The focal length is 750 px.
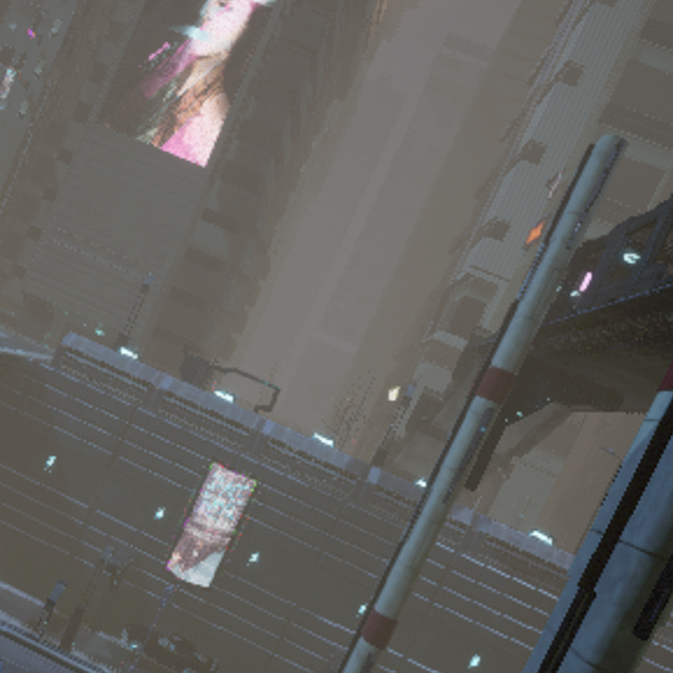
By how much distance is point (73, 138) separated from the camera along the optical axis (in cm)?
5348

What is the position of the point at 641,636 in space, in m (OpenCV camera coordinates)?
(4.17, 4.31, 11.16)

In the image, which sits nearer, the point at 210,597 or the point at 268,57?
the point at 210,597

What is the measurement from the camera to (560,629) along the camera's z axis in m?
12.4

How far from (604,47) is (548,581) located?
4037cm

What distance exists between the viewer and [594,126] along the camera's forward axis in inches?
2287

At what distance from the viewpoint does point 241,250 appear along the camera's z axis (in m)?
53.4

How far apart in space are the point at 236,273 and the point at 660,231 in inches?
1546

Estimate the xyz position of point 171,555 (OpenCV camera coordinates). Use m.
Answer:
(-8.66, 11.51, 37.06)

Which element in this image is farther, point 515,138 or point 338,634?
point 515,138

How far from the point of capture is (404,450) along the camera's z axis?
46862 mm

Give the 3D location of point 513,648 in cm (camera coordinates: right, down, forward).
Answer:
(856, 1577, 3816)

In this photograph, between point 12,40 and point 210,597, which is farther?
point 12,40

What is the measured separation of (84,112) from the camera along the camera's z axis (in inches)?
2133

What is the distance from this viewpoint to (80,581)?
37.3 meters

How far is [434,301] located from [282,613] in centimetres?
3962

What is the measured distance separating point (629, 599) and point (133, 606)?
3172cm

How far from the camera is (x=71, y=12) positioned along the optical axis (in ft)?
173

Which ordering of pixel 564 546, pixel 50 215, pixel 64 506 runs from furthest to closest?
1. pixel 564 546
2. pixel 50 215
3. pixel 64 506

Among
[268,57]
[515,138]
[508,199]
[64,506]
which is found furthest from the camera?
[515,138]

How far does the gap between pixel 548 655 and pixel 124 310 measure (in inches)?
1650

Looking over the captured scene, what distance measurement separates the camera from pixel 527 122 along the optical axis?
67351 mm

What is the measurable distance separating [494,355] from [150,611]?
75.5 feet
